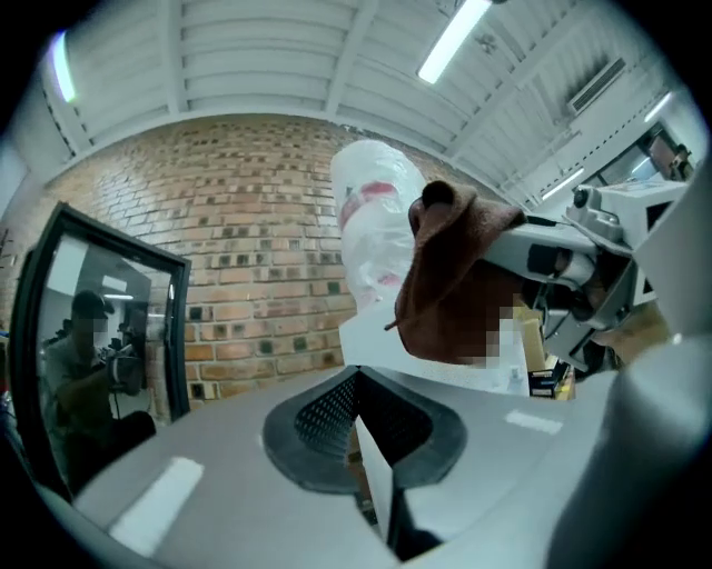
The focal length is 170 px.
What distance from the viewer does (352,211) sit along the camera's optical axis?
359 mm

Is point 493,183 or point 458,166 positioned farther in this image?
point 493,183

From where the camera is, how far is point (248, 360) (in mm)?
431

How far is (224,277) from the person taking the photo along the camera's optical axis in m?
0.483

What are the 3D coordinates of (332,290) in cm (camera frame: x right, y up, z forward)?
(-7.9, -2.5, 59.9)

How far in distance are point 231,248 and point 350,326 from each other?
0.518 m

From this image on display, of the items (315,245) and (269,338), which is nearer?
(269,338)

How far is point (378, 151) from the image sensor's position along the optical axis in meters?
0.361

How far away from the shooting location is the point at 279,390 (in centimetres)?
7.1

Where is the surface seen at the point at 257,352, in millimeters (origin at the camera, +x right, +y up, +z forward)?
(-293, -211, 448)

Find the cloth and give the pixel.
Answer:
(456,278)

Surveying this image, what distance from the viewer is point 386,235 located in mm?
286

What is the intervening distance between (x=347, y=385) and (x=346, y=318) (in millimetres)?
498

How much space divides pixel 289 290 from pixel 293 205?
0.389m

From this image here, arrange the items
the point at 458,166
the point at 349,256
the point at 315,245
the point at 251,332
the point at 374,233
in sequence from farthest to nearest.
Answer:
the point at 458,166
the point at 315,245
the point at 251,332
the point at 349,256
the point at 374,233

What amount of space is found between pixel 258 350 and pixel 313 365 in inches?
6.86

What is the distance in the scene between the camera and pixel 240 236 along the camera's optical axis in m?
0.547

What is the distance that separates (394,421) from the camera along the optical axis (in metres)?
0.070
